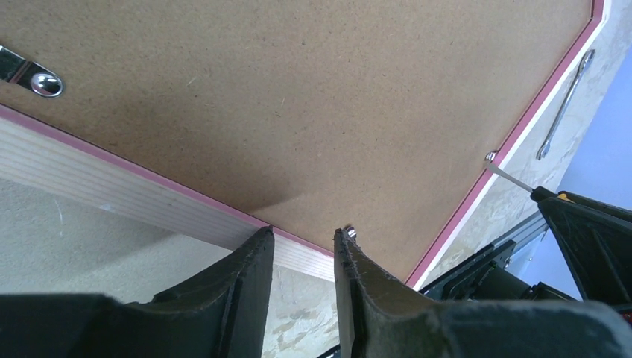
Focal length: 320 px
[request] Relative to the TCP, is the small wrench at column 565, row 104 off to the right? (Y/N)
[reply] Y
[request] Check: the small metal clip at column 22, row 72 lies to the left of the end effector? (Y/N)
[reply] Y
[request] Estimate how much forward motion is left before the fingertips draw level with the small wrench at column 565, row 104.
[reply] roughly 24.9 cm
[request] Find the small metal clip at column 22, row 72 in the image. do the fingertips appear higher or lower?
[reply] lower
